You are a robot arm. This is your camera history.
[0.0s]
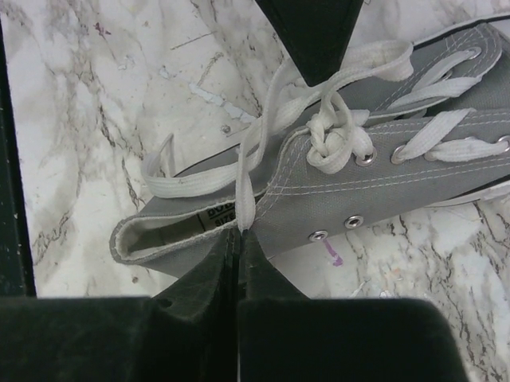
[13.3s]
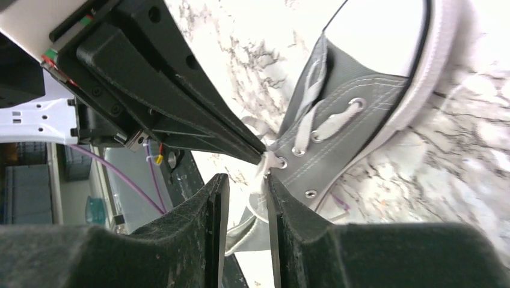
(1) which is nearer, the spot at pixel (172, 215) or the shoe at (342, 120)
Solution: The spot at pixel (172, 215) is the nearer one.
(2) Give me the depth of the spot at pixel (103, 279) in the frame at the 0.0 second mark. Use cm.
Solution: I'd estimate 21.9 centimeters.
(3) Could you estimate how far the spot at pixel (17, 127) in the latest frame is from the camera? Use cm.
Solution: 35.2 centimeters.
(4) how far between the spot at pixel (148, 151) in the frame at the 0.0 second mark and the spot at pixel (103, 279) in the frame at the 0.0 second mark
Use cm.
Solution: About 8.7 centimeters, straight-line.
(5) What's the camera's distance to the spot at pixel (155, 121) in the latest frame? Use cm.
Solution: Somewhere near 18.2 centimeters.
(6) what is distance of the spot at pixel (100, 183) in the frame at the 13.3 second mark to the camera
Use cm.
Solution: Close to 204.6 centimeters.
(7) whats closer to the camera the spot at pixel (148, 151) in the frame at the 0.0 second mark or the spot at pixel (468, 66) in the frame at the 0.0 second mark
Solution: The nearer one is the spot at pixel (468, 66) in the frame at the 0.0 second mark.
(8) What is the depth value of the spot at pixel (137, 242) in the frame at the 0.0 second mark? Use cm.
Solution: Looks like 14.4 centimeters.
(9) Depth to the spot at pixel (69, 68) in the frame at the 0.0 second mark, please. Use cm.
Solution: I'd say 23.9 centimeters.
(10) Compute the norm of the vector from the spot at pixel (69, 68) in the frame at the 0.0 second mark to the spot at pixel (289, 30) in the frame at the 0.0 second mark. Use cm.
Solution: approx 18.6 centimeters
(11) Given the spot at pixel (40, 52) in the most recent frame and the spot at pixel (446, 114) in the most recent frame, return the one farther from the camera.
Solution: That would be the spot at pixel (446, 114) in the most recent frame.
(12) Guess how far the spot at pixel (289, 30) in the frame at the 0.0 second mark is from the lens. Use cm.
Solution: Estimated at 12.1 centimeters.
